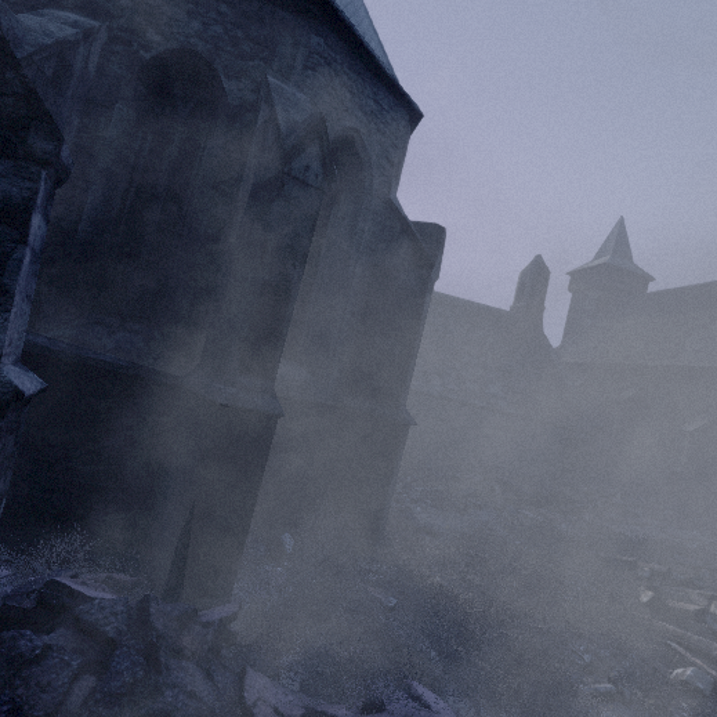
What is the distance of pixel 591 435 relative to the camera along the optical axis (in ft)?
72.9

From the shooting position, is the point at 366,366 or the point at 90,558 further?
the point at 366,366

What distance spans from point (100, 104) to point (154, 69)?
2.71ft

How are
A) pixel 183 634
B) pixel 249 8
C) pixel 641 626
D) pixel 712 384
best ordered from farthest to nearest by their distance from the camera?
pixel 712 384 > pixel 641 626 > pixel 249 8 > pixel 183 634

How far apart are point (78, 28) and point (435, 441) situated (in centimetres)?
1924

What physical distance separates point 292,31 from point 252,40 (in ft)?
1.84

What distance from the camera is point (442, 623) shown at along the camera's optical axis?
528 centimetres

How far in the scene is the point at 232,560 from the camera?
170 inches

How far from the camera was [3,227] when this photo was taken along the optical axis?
2.95 metres

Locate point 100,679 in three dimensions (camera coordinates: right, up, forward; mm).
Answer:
(-1662, -2041, 2843)

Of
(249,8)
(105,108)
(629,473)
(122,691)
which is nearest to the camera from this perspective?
(122,691)

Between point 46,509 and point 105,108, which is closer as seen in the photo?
point 46,509

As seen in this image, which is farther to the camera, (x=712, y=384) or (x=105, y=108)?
(x=712, y=384)

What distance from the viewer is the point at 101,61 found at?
5101mm

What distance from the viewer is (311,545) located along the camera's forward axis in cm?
636

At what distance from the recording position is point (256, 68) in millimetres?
5542

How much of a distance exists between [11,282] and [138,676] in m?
2.79

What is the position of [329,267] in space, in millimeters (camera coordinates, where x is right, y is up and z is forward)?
(-488, 1486, 7030)

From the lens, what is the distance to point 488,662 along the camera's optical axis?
15.6 feet

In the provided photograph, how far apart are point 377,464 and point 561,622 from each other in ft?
10.2

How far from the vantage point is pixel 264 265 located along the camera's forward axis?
4.29 metres

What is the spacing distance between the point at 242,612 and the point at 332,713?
60.1 inches

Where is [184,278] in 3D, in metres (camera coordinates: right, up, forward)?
(-2.21, 1.02, 5.42)
